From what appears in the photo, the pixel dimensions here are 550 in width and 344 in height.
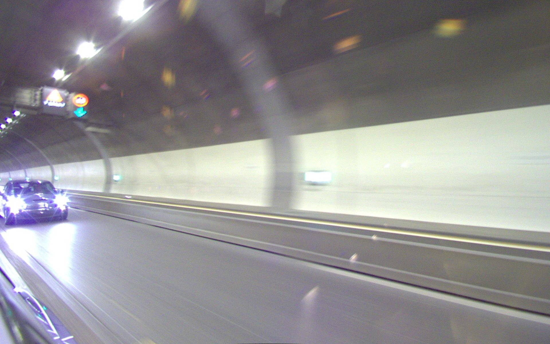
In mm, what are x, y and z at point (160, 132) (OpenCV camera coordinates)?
(-6812, -2313, 17731)

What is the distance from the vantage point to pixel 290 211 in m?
10.5

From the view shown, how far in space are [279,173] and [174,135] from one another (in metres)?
7.95

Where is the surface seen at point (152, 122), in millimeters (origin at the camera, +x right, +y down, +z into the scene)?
(-7198, -2870, 17465)

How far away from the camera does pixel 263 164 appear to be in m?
13.0

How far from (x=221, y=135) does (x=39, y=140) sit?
3156cm

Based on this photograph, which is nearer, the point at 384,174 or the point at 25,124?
the point at 384,174

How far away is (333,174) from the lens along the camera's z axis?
1064 cm

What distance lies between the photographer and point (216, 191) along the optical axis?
15090mm

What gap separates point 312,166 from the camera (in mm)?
11237

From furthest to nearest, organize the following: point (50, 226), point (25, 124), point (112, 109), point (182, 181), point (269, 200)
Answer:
point (25, 124) → point (112, 109) → point (182, 181) → point (269, 200) → point (50, 226)

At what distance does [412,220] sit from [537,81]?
14.3ft

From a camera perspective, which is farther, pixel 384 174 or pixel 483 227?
pixel 384 174

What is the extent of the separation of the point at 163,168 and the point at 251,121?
9.12m

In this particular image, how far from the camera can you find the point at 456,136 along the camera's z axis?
8021 mm

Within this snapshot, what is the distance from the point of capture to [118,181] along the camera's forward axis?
23982 millimetres

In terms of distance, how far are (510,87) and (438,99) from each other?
5.08ft

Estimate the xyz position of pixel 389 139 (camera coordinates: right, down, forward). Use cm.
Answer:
(383, -98, 920)

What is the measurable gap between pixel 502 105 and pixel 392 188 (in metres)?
3.50

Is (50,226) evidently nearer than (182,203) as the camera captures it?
Yes

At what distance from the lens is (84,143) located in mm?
26551

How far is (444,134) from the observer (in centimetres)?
820

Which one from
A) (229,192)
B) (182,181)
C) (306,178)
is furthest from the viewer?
(182,181)
